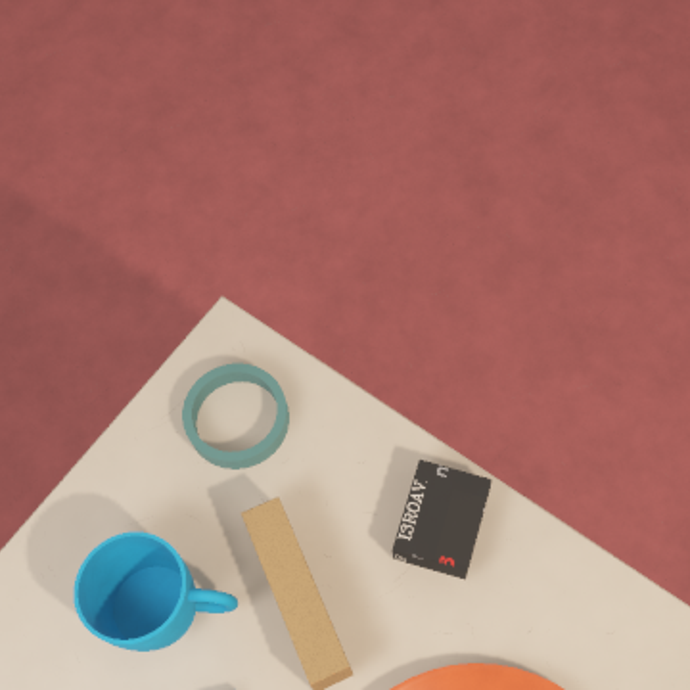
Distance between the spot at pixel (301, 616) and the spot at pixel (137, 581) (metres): 0.161
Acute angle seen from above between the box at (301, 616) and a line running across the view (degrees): 67
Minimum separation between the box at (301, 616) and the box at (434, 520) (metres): 0.069
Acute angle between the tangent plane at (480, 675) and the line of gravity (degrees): 67
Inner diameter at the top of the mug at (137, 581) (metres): 0.080
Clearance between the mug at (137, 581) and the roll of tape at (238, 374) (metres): 0.091
